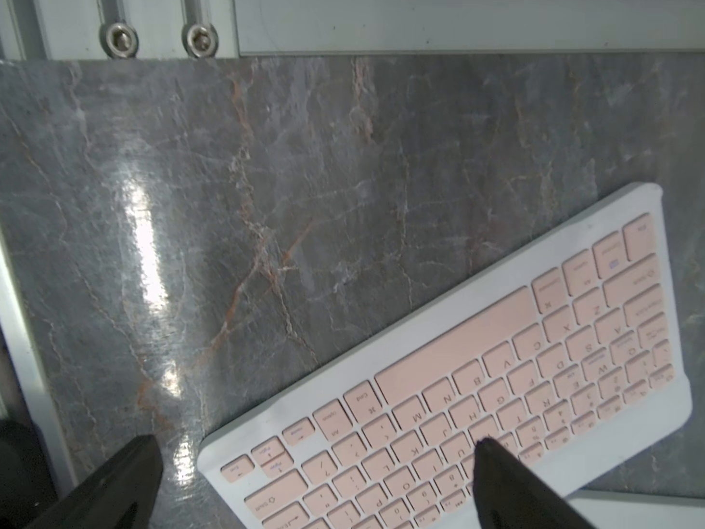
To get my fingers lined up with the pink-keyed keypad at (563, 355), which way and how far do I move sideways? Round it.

right 13 centimetres

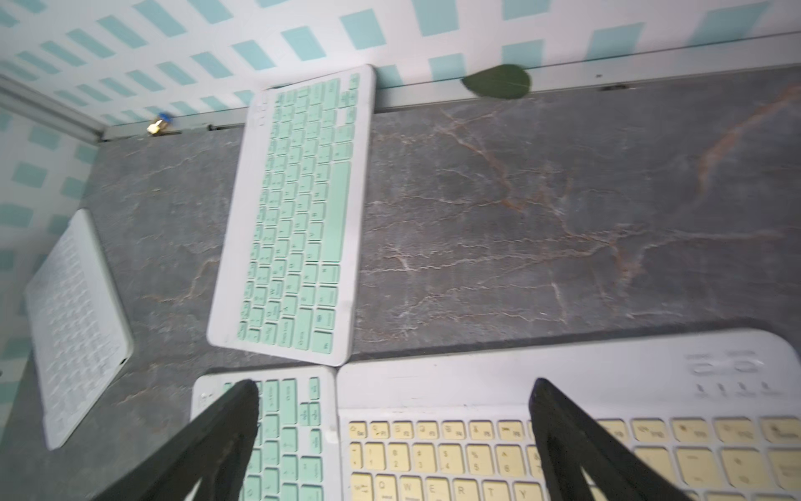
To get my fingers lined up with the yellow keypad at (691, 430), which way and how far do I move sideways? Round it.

right 15 centimetres

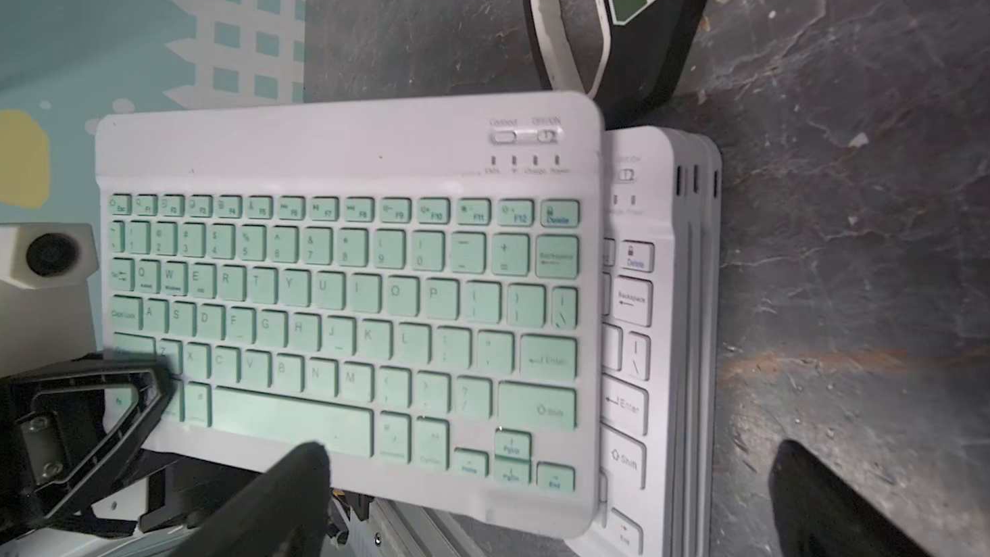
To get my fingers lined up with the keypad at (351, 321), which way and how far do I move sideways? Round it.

left 8 centimetres

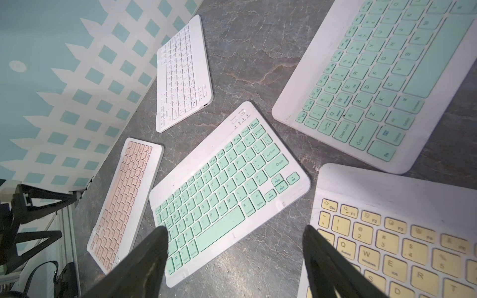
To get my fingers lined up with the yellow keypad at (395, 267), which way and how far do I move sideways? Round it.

right 13 centimetres

